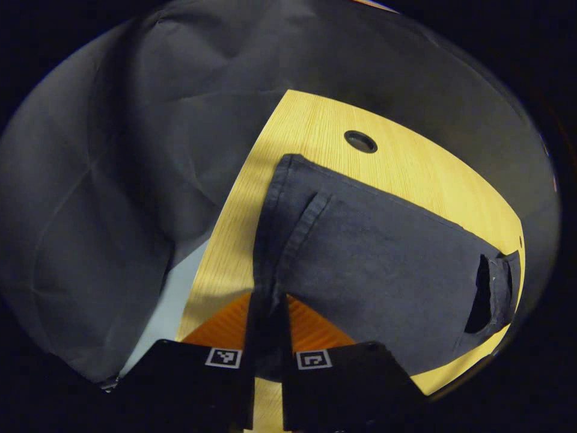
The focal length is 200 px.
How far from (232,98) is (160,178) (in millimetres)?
350

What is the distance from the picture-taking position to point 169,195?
0.57 m

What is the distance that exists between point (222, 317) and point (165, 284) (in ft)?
3.04

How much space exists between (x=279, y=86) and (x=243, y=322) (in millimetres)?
512

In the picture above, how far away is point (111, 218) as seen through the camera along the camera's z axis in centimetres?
33.8

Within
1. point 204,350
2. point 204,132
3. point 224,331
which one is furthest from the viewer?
point 204,132

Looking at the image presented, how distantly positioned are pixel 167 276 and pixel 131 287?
300 mm

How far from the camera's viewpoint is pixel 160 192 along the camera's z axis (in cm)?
52.5

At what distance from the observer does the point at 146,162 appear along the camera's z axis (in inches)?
16.20

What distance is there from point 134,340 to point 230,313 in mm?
1083

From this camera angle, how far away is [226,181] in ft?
2.23

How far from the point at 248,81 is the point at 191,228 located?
2.263ft

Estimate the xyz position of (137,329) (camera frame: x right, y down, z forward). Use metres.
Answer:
(-0.726, 0.639, 0.560)

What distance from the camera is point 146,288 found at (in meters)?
0.59

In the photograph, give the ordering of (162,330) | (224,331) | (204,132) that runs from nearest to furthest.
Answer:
(224,331) → (204,132) → (162,330)

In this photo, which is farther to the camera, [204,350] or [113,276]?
[113,276]

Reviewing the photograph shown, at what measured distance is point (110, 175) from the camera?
290mm

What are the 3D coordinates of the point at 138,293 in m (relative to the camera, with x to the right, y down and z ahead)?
(-0.589, 0.351, 0.533)

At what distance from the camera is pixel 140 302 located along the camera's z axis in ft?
1.83

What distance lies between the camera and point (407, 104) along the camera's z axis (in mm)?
306

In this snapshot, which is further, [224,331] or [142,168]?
[142,168]

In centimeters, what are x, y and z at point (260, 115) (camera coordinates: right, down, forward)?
(-6.9, -31.8, 45.9)
